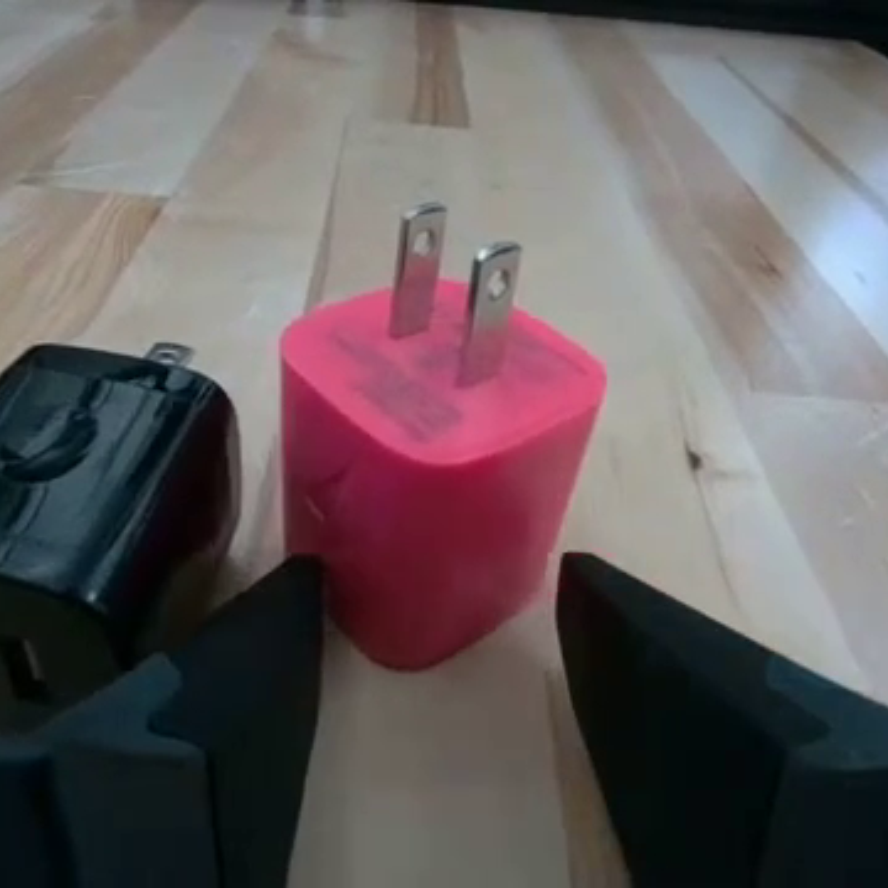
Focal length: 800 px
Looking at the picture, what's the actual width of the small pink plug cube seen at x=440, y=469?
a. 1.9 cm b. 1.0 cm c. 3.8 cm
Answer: c
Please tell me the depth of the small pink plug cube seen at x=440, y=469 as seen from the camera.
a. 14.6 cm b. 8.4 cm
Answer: b
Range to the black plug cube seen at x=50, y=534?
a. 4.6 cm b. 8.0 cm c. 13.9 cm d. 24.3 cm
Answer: b
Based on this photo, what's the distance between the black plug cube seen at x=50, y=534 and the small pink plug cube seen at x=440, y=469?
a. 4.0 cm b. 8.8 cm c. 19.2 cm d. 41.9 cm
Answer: a
